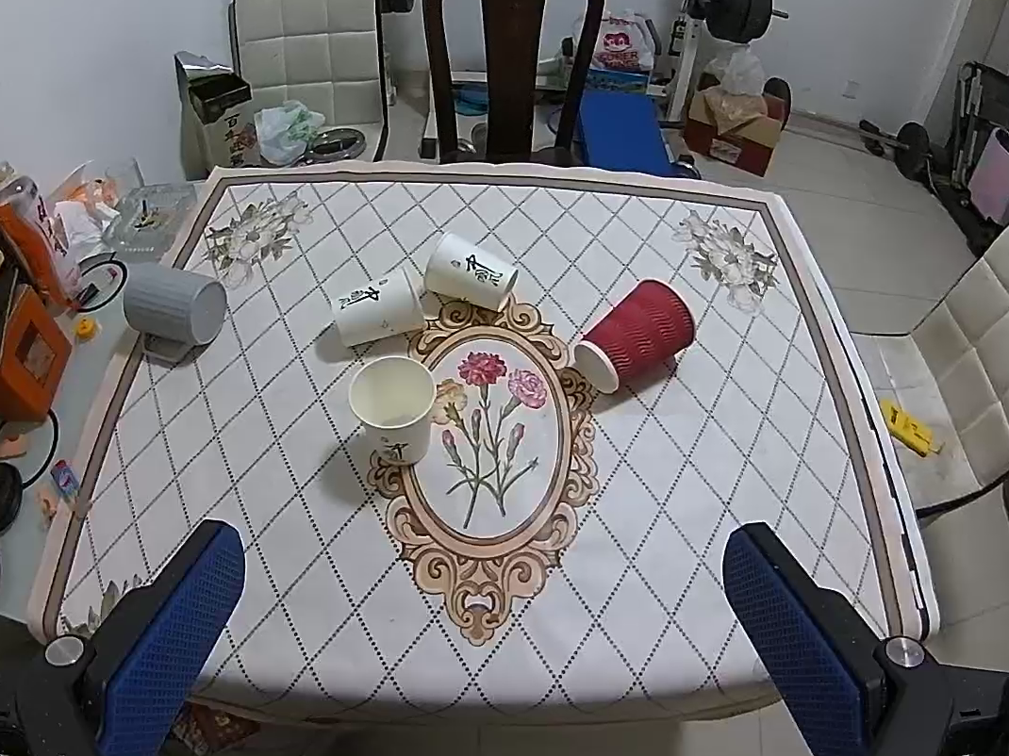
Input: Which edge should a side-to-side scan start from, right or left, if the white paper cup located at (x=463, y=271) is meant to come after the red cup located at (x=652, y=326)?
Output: Right.
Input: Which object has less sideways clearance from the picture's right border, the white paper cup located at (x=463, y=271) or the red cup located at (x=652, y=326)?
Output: The red cup.
